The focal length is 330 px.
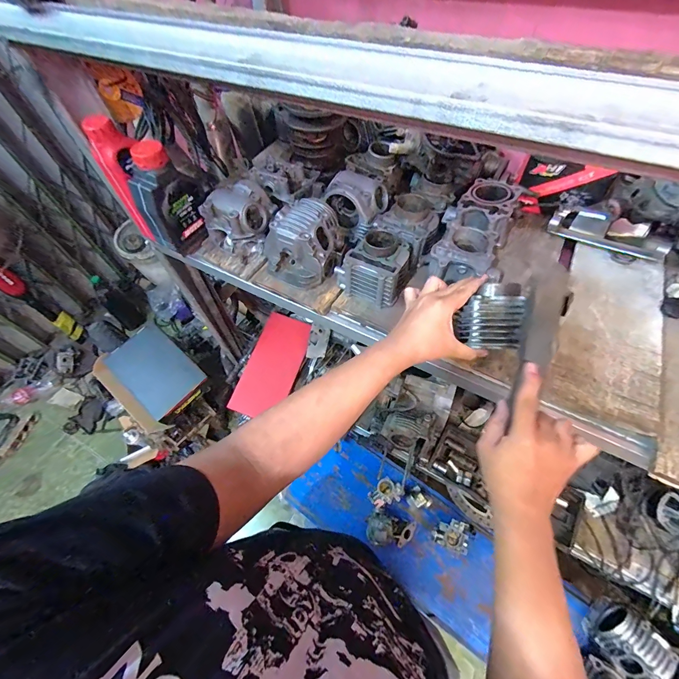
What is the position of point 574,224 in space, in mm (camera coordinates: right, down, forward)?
(477, -234, 675)

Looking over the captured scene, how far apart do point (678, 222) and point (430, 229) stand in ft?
1.297

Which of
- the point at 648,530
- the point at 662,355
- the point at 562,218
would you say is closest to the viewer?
the point at 662,355

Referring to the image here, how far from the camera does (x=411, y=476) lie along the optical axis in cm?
95.4

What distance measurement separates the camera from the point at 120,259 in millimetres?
1747

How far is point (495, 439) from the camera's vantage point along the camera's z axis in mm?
391

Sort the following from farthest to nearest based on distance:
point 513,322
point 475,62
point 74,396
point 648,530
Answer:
point 74,396, point 648,530, point 513,322, point 475,62

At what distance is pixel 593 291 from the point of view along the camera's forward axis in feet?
1.976

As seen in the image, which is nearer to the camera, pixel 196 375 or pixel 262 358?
pixel 262 358

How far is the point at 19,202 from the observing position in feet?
4.696

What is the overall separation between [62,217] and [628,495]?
8.114 ft

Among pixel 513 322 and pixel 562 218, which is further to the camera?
pixel 562 218

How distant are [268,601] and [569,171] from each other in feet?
2.750

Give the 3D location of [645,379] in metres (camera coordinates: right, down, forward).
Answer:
(0.450, 0.058, 0.491)

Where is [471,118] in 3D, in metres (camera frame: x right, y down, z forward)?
(0.093, -0.155, 0.234)

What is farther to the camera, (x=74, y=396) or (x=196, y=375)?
(x=74, y=396)

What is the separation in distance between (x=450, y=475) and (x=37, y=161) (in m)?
1.948

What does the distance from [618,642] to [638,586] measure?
0.561ft

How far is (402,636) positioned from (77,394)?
1.944m

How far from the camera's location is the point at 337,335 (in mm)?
1042

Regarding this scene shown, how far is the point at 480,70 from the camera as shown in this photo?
9.10 inches

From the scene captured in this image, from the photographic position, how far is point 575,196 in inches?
26.59

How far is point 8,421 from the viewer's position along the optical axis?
63.42 inches
